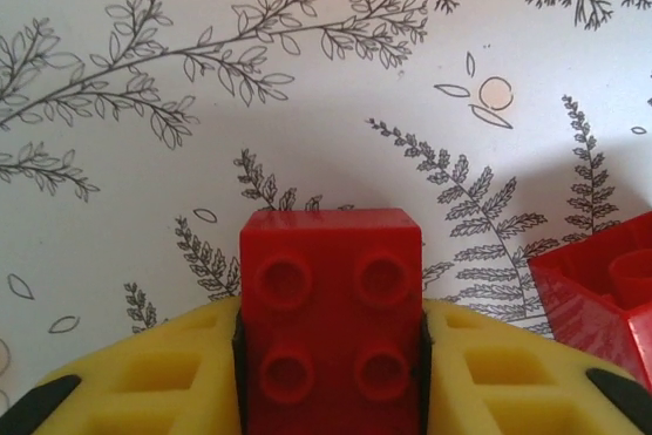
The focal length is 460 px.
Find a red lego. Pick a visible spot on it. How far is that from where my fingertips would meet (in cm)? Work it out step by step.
Where the fingertips would meet: pixel (331, 322), depth ~ 9.4 cm
Red lego: pixel (333, 296), depth ~ 8.1 cm
Ahead = object depth - fingertip depth = 8.1 - 9.4 = -1.3 cm
Right of the fingertips ~ 0.0 cm
Down from the fingertips ~ -1.0 cm
Straight-line distance = sqrt(ahead**2 + right**2 + down**2) = sqrt((-1.3)**2 + 0.0**2 + (-1.0)**2) = 1.6 cm
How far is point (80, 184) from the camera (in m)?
0.097
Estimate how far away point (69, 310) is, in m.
0.098
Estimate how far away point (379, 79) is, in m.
0.098
